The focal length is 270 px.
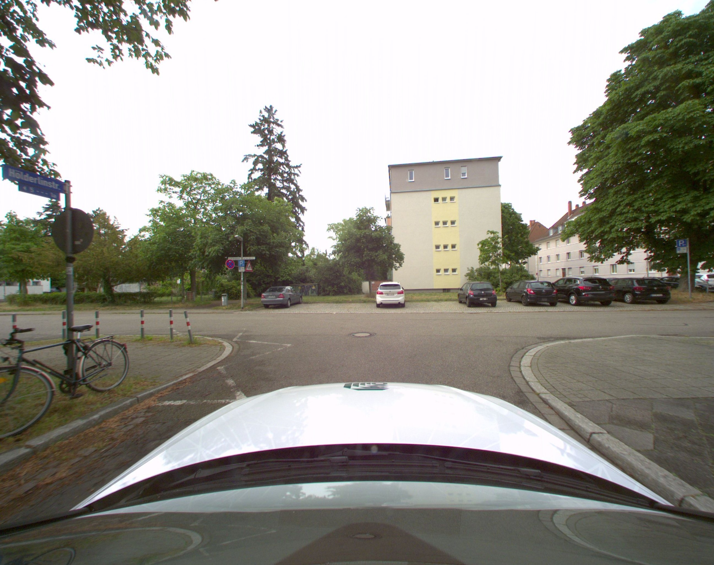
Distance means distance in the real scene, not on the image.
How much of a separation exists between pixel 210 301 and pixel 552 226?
2643 inches

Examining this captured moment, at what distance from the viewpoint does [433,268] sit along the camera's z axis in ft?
103

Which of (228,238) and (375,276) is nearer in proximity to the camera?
(228,238)

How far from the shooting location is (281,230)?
65.2 ft

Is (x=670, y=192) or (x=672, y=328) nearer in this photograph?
(x=672, y=328)

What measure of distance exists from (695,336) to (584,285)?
376 inches

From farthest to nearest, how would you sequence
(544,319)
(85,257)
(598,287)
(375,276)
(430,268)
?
(375,276)
(430,268)
(85,257)
(598,287)
(544,319)

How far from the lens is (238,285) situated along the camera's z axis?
88.5ft

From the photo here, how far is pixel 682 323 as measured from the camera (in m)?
8.06

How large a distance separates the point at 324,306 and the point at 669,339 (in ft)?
50.2

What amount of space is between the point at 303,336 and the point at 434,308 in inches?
387

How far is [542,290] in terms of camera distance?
14.9 m

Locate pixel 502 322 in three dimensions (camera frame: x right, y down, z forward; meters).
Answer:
(4.75, 1.38, 9.05)

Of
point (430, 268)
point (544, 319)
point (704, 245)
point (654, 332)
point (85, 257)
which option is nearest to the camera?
point (654, 332)

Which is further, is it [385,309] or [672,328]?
[385,309]

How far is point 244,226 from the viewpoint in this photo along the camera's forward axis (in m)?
18.8

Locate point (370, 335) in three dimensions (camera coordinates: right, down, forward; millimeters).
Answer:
(230, 1431, 7080)

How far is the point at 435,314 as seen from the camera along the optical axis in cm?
1239

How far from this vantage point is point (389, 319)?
10.2m

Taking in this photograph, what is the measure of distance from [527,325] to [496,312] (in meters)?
4.70

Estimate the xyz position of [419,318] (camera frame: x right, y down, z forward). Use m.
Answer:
(2.26, 1.46, 10.52)

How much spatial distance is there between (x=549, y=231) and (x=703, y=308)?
58643mm

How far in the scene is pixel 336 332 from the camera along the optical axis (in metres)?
7.72
